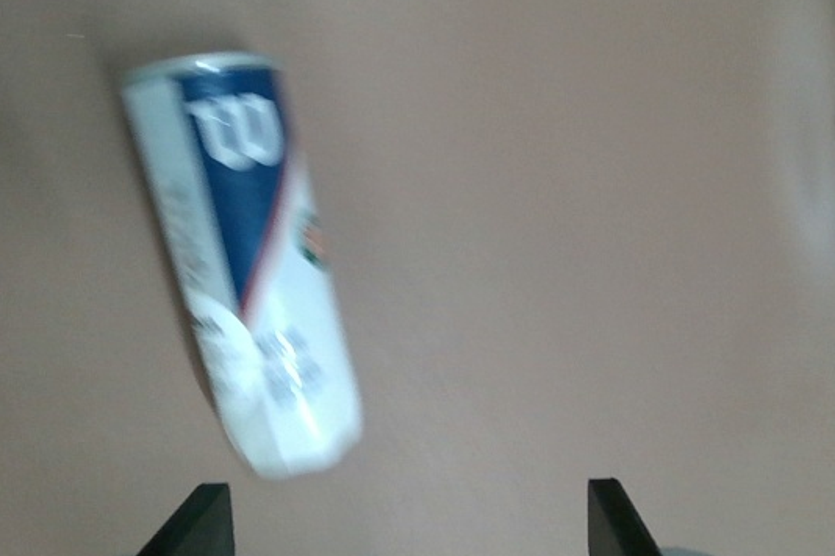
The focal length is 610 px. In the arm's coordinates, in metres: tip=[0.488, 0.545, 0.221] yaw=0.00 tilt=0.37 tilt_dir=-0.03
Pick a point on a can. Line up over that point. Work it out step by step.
Can: at (246, 299)
Going straight down, the gripper lands at: (312, 345)
Gap right in the picture ≈ -0.032 m
Gap up in the picture ≈ 0.030 m
Picture right, in the arm's axes = (cos(yaw), sin(yaw)) = (cos(0.00), sin(0.00)) = (1.000, 0.000)
Picture up, in the arm's axes = (-sin(yaw), cos(yaw)) = (0.000, 1.000)
Move = gap right × picture right + gap up × picture up = -0.032 × (1.000, 0.000) + 0.030 × (0.000, 1.000) = (-0.032, 0.030) m
Target = tip + move = (0.488, 0.545) + (-0.032, 0.030) = (0.456, 0.575) m
Distance to move = √((-0.032)² + 0.030²) = 0.044 m
Lined up before the move (within 0.02 m)? 0.044 ≥ 0.02, so no
